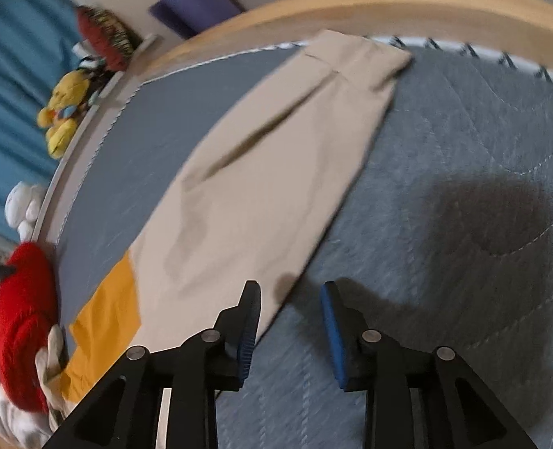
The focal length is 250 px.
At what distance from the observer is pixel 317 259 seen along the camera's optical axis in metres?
0.137

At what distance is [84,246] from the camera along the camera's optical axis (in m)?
0.460

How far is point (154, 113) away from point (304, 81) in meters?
0.434

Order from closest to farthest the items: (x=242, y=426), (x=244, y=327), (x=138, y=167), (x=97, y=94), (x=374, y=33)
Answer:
1. (x=244, y=327)
2. (x=242, y=426)
3. (x=374, y=33)
4. (x=138, y=167)
5. (x=97, y=94)

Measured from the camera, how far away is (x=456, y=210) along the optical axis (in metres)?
0.102

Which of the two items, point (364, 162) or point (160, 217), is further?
point (160, 217)

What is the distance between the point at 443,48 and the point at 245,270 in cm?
22.6

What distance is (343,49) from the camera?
17.2 cm

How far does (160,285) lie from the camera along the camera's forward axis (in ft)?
0.646

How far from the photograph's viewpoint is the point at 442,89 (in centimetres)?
12.5

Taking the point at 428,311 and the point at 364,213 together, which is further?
the point at 364,213

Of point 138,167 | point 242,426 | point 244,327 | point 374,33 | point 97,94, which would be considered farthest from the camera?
point 97,94

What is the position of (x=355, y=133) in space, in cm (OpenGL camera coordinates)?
(4.9, 5.8, -14.7)

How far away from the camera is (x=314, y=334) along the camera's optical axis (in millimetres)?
122

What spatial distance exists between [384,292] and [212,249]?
115 mm

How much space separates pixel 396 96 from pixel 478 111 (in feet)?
0.194

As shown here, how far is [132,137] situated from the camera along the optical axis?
50.8 cm

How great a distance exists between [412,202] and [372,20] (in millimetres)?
179

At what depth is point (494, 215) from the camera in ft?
0.291

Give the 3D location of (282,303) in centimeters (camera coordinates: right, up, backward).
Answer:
(0.3, -4.4, -13.7)

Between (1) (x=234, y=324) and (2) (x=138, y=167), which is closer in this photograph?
(1) (x=234, y=324)

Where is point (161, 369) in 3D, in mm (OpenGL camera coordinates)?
(-37, -46, -65)

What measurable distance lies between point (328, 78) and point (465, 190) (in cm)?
13.3
